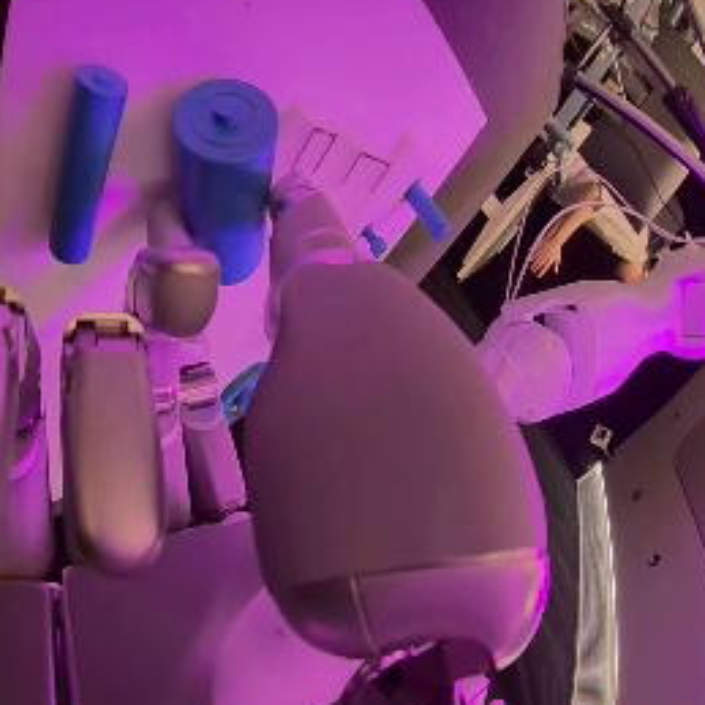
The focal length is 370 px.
(1) How far is point (249,110) from me, looking through this camera (inches)?
Solution: about 4.1in
(2) Ranking point (20,161) and point (112,238) by distance from the camera, which comes out farther?
Solution: point (112,238)
(3) Is point (447,189) nearer the camera than point (466,205) is?
Solution: yes
(4) Estimate depth: point (88,164). Give it in inches.
Solution: about 2.8in
(5) Measure point (466,205) to point (112,238), straight line. Give it in inches.
Solution: about 21.4in
(6) How far does the camera sit from point (39,80) (inches)?
Solution: about 2.2in
(7) Based on this photo, what's the distance between point (20,161) and point (249,110) (inches)?
Solution: about 2.8in
